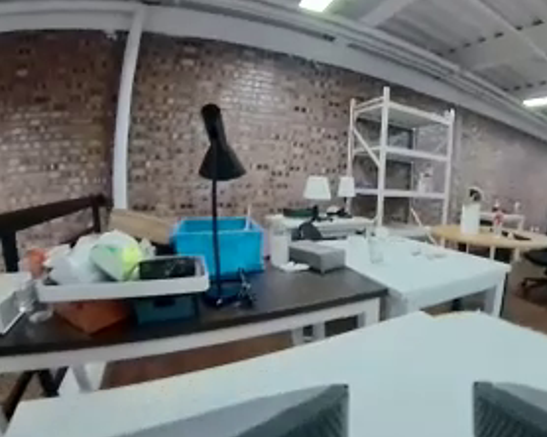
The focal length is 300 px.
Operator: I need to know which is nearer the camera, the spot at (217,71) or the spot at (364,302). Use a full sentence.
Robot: Of the two, the spot at (217,71) and the spot at (364,302), the one nearest the camera is the spot at (364,302).
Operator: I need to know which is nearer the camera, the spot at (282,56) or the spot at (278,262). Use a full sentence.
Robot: Of the two, the spot at (282,56) and the spot at (278,262), the one nearest the camera is the spot at (278,262).
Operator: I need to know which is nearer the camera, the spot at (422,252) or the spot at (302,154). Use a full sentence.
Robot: Of the two, the spot at (422,252) and the spot at (302,154), the one nearest the camera is the spot at (422,252).
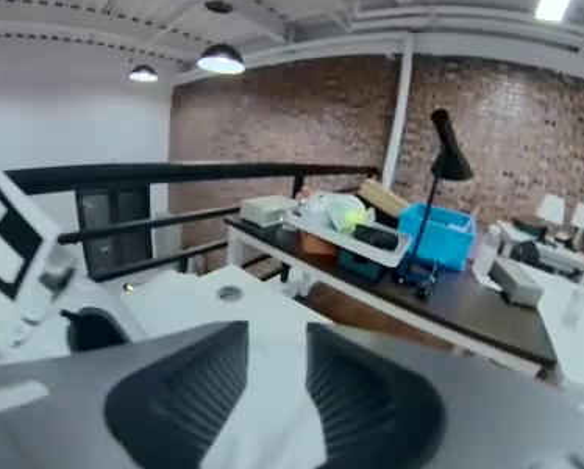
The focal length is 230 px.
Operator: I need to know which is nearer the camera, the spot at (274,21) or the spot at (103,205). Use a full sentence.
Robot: Of the two, the spot at (274,21) and the spot at (103,205), the one nearest the camera is the spot at (274,21).
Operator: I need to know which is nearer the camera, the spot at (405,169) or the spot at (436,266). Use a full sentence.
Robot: Of the two, the spot at (405,169) and the spot at (436,266), the one nearest the camera is the spot at (436,266).
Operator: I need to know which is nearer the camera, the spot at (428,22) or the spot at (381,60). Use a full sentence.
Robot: Of the two, the spot at (428,22) and the spot at (381,60), the one nearest the camera is the spot at (428,22).
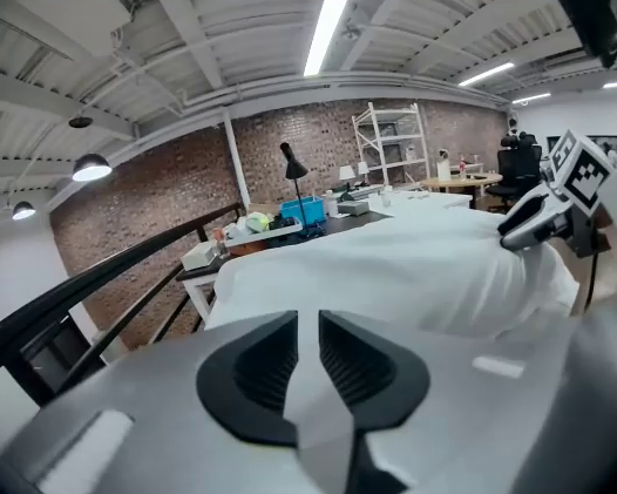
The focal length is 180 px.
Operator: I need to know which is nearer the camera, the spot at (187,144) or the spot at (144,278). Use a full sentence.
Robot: Of the two, the spot at (187,144) and the spot at (144,278), the one nearest the camera is the spot at (187,144).
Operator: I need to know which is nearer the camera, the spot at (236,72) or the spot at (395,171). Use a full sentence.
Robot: Of the two, the spot at (236,72) and the spot at (395,171), the one nearest the camera is the spot at (236,72).
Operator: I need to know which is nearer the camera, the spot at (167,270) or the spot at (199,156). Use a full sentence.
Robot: Of the two, the spot at (167,270) and the spot at (199,156), the one nearest the camera is the spot at (199,156).
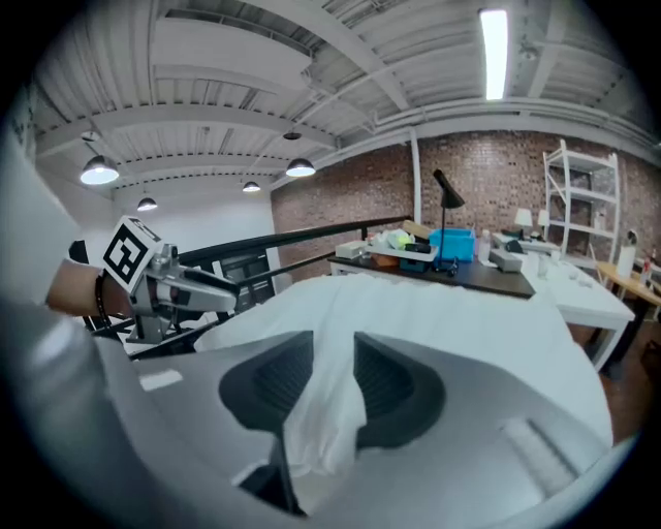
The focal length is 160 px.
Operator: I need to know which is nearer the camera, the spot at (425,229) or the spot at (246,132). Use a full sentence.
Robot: Of the two, the spot at (425,229) and the spot at (246,132), the one nearest the camera is the spot at (425,229).
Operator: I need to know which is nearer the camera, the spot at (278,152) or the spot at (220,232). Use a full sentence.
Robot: Of the two, the spot at (278,152) and the spot at (220,232), the one nearest the camera is the spot at (278,152).
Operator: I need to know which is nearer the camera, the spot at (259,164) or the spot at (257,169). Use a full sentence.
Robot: Of the two, the spot at (259,164) and the spot at (257,169), the one nearest the camera is the spot at (259,164).
